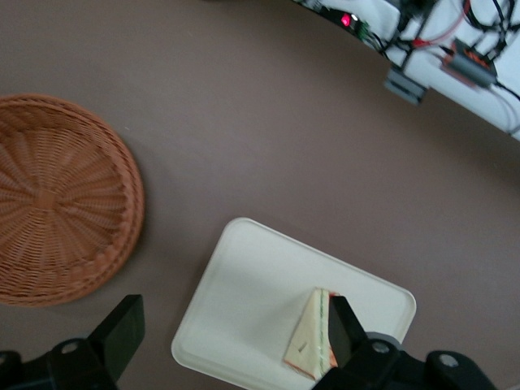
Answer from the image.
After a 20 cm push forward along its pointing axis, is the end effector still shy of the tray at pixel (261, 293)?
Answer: yes
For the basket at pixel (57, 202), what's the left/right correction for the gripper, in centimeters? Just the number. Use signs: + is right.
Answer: -29.5
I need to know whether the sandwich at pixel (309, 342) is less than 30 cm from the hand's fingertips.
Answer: no
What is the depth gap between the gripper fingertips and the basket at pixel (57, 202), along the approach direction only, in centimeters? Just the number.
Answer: 31.4
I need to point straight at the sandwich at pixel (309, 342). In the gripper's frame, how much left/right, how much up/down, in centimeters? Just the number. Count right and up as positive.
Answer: 9.0, -23.0
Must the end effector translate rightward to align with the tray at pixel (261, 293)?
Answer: yes
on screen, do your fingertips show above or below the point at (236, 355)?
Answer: above
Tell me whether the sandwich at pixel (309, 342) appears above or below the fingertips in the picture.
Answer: below
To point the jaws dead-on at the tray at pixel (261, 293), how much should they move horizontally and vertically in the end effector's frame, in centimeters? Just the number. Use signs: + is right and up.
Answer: 1.2, -16.6
